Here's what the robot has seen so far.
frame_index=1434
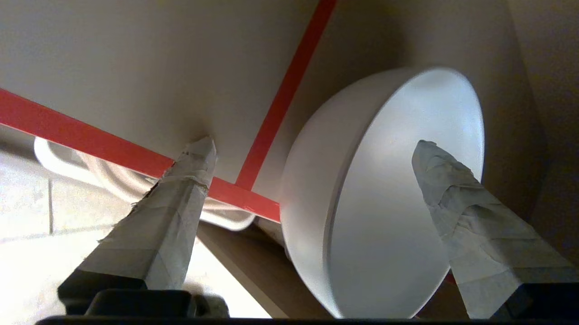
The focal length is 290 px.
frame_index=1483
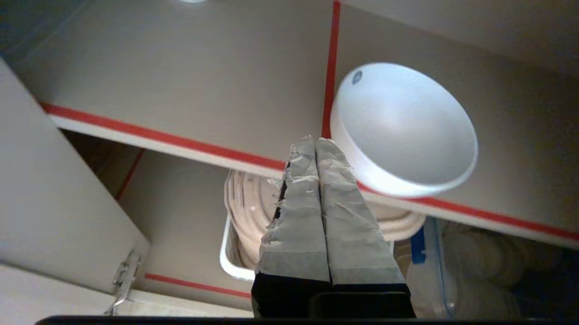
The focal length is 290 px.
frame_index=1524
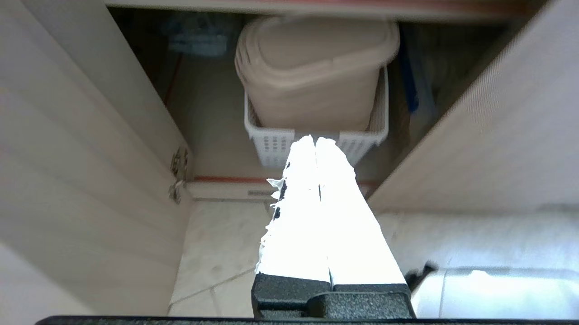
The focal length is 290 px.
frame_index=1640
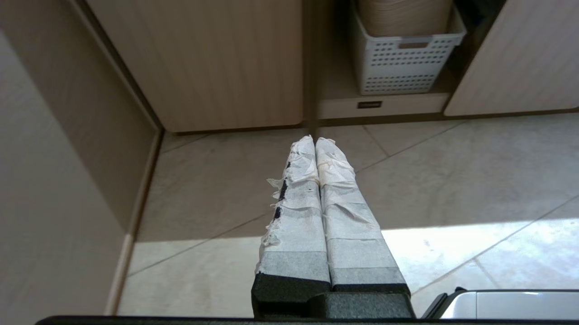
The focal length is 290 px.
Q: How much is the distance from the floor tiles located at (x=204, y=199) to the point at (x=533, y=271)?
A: 84.2 cm
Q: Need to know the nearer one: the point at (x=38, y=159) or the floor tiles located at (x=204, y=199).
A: the point at (x=38, y=159)
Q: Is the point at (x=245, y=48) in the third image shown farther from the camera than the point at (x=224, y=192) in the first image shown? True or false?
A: true
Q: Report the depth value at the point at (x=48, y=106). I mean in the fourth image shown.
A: 50.8 cm
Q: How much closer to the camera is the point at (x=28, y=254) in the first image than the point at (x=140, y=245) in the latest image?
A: 25.7 cm
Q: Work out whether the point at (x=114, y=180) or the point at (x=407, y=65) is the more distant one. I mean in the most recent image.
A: the point at (x=407, y=65)
